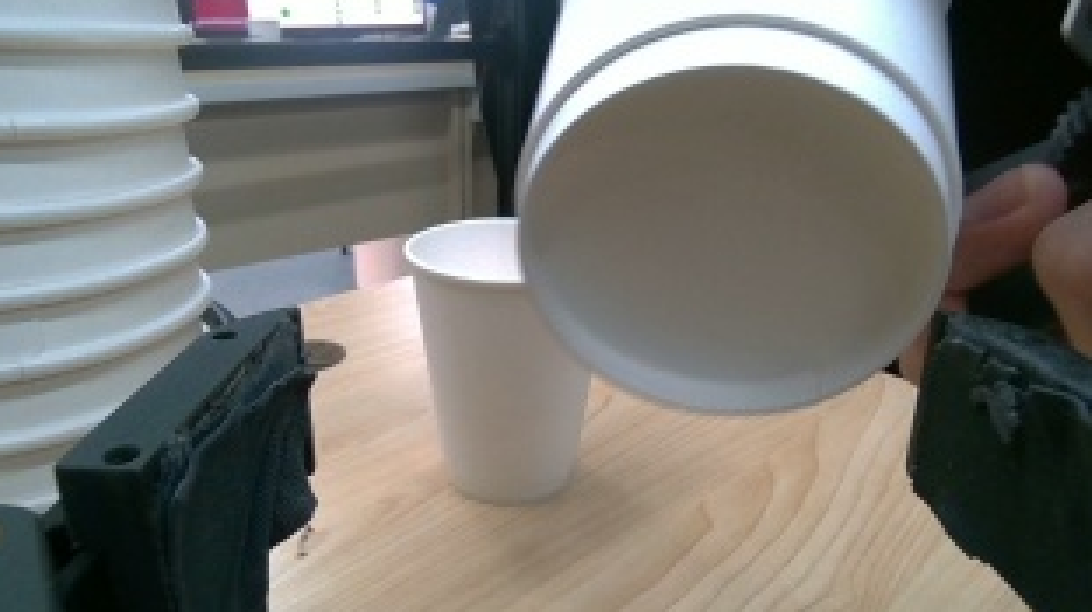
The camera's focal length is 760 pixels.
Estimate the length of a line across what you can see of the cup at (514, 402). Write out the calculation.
Actual size ≈ 13.1 cm
Opposite edges: (481, 221), (533, 503)
Size in pixels = √((533 − 481)² + (503 − 221)²) = 287 px
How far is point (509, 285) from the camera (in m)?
0.282
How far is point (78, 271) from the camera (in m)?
0.136
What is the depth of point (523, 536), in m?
0.315
